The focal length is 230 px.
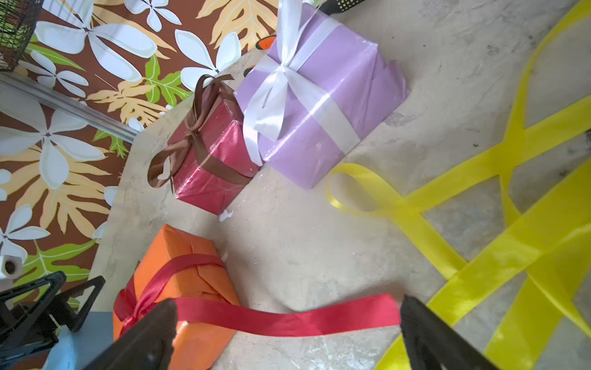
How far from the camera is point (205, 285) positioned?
249 millimetres

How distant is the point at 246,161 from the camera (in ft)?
0.982

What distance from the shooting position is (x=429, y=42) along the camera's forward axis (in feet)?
0.783

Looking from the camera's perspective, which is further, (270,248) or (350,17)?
(350,17)

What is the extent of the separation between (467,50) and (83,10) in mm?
665

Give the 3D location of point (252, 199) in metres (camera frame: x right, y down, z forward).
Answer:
(-0.063, 0.019, 0.321)

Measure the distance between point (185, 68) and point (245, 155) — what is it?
1.373 ft

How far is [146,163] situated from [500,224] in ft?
2.377

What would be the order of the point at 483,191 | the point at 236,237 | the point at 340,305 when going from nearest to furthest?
the point at 483,191, the point at 340,305, the point at 236,237

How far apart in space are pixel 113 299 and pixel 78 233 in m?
0.321

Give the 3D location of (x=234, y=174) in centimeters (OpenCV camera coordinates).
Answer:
(-8.4, -1.4, 30.3)

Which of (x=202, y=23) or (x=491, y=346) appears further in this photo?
(x=202, y=23)

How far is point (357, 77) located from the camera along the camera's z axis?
189 millimetres

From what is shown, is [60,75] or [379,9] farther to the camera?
[60,75]

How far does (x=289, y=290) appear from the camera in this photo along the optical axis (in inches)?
9.61

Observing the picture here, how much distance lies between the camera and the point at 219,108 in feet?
0.974

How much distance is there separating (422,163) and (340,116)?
0.084m

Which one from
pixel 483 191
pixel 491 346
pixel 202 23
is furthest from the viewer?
pixel 202 23

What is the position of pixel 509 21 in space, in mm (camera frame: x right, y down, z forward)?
(186, -133, 201)

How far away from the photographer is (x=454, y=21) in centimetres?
23.0

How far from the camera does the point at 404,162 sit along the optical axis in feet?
0.711

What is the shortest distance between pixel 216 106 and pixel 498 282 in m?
0.325

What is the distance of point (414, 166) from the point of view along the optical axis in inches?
8.29
